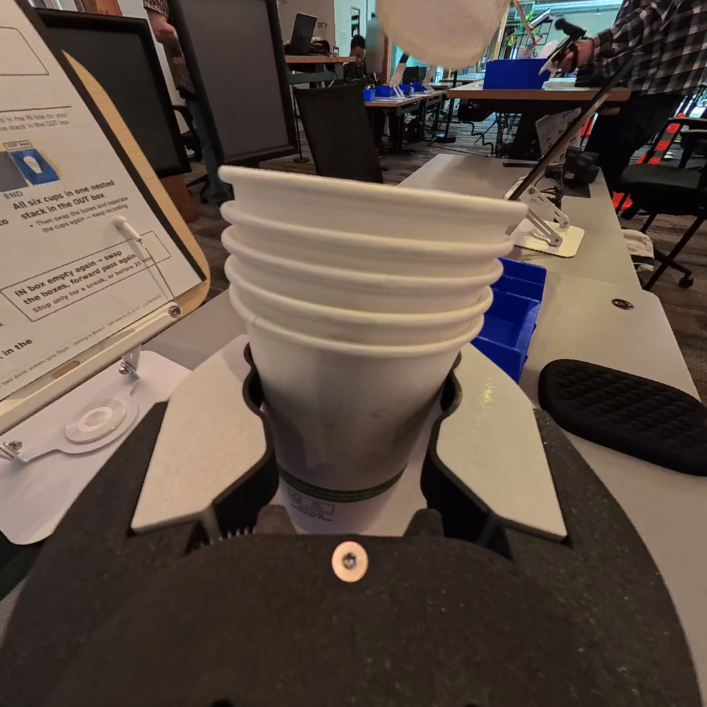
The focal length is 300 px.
> Between the surface at [689, 26] and the instruction board at [76, 214], which is at greater depth?
The surface at [689, 26].
> Now determine: the surface at [603, 296] or the surface at [254, 456], which is farther from the camera?
The surface at [603, 296].
> Give me the depth of the surface at [608, 160].
1647 mm.
> From where this photo was taken, how far away is the surface at [210, 436]?
76 mm.
